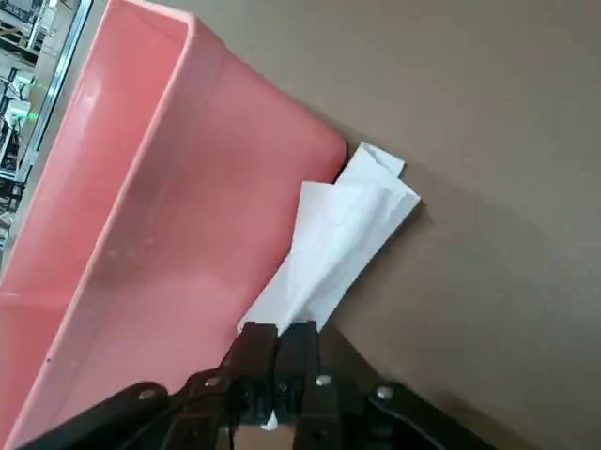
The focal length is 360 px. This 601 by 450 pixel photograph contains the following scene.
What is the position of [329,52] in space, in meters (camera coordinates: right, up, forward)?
(0.017, 0.116, 0.238)

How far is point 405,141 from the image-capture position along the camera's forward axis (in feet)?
0.582

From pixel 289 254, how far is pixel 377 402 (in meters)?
0.117

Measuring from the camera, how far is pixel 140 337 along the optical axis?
0.182 m

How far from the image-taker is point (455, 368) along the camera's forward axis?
5.33 inches

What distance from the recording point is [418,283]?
0.154 metres

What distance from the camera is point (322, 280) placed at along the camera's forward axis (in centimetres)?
17.5

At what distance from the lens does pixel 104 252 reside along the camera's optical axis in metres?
0.146

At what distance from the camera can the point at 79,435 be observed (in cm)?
8.1

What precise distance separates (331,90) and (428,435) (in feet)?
0.648

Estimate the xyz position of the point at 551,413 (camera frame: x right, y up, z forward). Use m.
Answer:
(0.077, -0.058, 0.112)

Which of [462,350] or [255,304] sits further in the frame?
[255,304]

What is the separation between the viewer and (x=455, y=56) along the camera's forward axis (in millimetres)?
168

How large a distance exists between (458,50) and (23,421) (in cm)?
26.7

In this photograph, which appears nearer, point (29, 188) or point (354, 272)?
point (354, 272)

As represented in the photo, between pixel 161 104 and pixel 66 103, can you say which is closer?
pixel 161 104

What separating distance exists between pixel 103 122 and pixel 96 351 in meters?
0.238

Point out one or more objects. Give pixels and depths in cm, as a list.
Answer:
- tray (141, 235): 15.2 cm
- white tissue (340, 232): 17.4 cm
